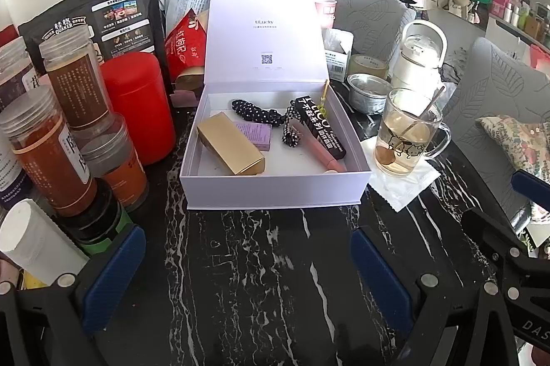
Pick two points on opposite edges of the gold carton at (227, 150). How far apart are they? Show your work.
True size ~ 4.7 cm
Edge pixels: (218, 159), (244, 135)
Apparent size = sqrt((244 - 218)**2 + (159 - 135)**2) = 35 px
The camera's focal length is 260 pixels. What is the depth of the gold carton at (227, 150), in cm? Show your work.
Distance from the camera = focal length * true size / apparent size = 260 * 4.7 / 35 = 34.9 cm
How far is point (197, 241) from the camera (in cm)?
27.9
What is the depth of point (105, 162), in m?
0.253
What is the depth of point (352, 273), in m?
0.237
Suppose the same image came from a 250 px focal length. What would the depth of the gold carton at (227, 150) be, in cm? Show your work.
Distance from the camera = focal length * true size / apparent size = 250 * 4.7 / 35 = 33.6 cm
